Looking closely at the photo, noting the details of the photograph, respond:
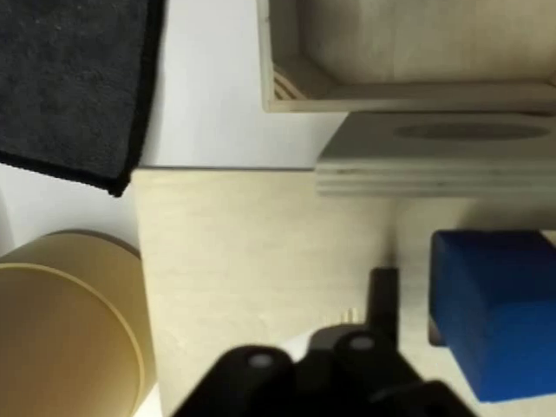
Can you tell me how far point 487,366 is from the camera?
13.4 centimetres

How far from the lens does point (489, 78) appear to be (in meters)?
0.273

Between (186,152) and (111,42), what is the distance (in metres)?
0.057

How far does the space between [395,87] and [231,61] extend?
7.7 centimetres

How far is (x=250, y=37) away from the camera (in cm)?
29.0

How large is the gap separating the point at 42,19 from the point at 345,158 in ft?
0.693

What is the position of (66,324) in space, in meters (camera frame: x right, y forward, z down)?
(-0.081, 0.265, 0.046)

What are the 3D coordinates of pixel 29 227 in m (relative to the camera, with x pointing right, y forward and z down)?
(-0.120, 0.339, 0.010)

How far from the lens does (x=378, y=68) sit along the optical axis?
282 millimetres

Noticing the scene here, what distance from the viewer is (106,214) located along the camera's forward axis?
329 mm

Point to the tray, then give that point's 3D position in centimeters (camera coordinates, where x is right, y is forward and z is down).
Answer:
(487,32), at (9.0, 26.7, -7.6)

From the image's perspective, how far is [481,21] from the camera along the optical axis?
26.6 centimetres

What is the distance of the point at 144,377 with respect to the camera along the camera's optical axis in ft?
0.980

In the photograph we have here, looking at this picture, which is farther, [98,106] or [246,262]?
[98,106]

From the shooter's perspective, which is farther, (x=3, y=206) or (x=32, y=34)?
(x=3, y=206)

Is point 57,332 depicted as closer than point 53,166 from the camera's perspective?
Yes

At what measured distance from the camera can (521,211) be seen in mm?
152

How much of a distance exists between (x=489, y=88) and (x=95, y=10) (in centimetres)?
17.4
